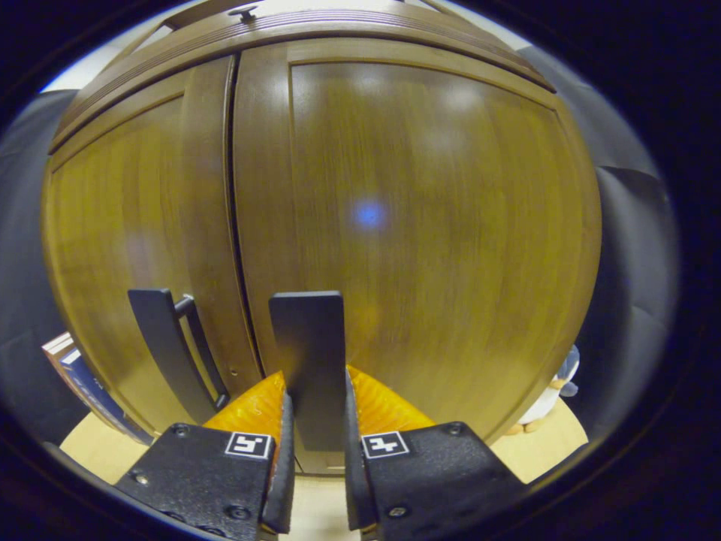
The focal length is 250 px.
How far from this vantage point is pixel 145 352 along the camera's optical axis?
14.0cm

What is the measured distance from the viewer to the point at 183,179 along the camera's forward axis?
105mm

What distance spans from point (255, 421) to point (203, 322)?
9.4 cm

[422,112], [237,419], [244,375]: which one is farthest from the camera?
[244,375]

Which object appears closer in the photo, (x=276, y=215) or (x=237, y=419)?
(x=237, y=419)

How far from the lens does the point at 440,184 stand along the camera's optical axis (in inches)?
4.66

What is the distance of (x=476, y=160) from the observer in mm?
114

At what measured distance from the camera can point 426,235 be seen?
127mm

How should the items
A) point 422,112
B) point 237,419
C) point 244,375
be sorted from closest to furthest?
1. point 237,419
2. point 422,112
3. point 244,375

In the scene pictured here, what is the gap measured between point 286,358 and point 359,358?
6.2cm

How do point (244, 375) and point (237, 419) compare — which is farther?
point (244, 375)

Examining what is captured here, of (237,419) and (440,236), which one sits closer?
(237,419)

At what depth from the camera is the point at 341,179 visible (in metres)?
0.12

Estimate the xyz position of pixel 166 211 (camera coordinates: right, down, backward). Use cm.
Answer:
(-11.7, -4.3, -10.9)

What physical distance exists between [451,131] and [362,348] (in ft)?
0.51

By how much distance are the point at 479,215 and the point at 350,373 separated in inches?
4.93

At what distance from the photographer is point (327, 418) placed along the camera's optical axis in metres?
0.11

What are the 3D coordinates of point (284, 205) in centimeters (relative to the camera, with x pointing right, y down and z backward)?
(-3.9, -3.9, -11.8)

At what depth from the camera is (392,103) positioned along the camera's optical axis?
0.336 ft

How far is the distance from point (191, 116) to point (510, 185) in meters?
0.20

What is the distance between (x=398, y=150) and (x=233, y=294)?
0.13 metres

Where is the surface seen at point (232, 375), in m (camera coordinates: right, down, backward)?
(-0.095, 0.093, -0.151)

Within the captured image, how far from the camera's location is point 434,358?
0.15 meters
